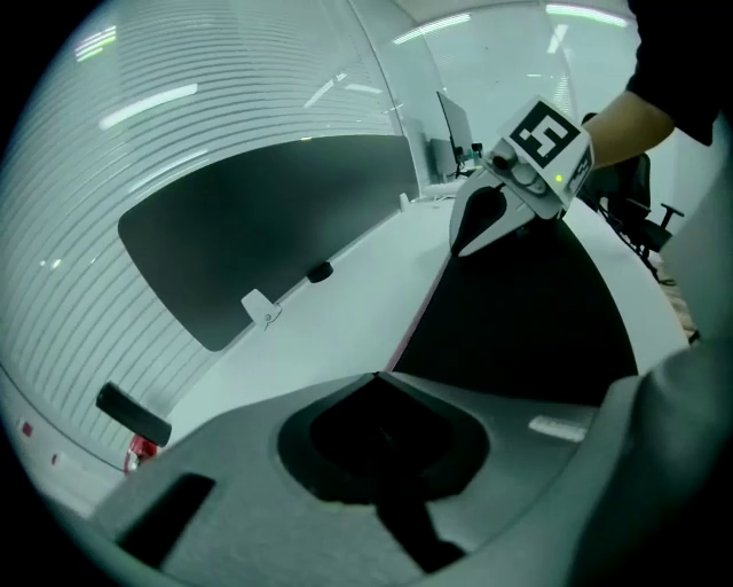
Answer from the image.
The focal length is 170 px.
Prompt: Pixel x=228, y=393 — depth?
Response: ~16.3 centimetres.

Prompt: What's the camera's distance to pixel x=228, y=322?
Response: ~21.5 centimetres.

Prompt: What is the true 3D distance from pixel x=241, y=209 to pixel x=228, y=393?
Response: ~25.3 centimetres.

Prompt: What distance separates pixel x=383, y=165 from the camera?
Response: ~43.5 centimetres.

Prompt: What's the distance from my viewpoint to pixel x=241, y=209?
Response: ~20.4 centimetres.

